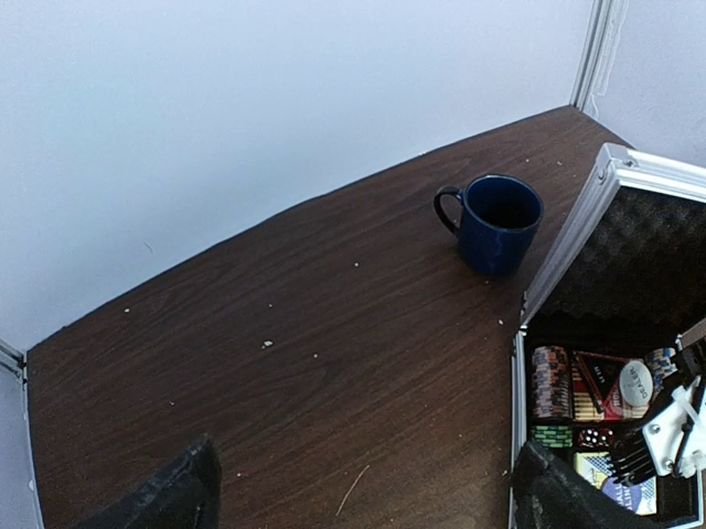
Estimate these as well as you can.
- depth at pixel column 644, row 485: 23.5 cm.
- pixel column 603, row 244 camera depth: 22.2 cm.
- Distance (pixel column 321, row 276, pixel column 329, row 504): 25.0 cm.
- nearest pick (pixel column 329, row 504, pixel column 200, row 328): Pixel column 329, row 504.
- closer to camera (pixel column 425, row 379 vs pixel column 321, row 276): Pixel column 425, row 379.
